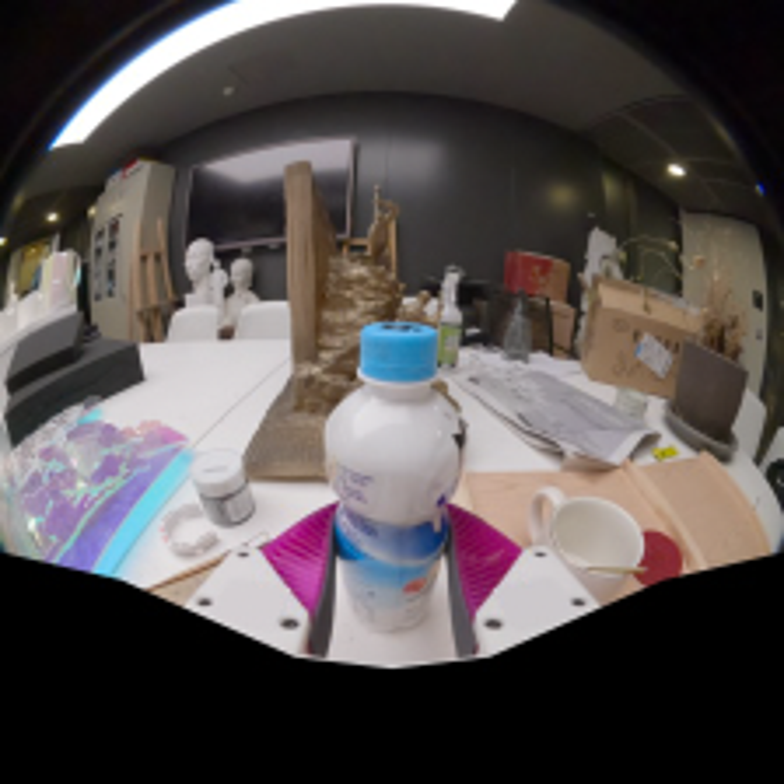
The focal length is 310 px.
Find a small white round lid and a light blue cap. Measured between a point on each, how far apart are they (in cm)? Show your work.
Small white round lid: pixel (218, 470), depth ≈ 24.0 cm
Light blue cap: pixel (400, 351), depth ≈ 9.3 cm
Offset in the image plane ≈ 18.3 cm
Depth offset = 24.0 - 9.3 = 14.7 cm
Straight-line distance = √(offset in the image plane² + depth offset²) = √(18.3² + 14.7²) = 23.5 cm
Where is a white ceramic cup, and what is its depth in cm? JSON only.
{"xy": [582, 533], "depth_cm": 20.0}
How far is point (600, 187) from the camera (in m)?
1.87
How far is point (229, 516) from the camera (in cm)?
24.2
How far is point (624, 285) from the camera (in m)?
0.70
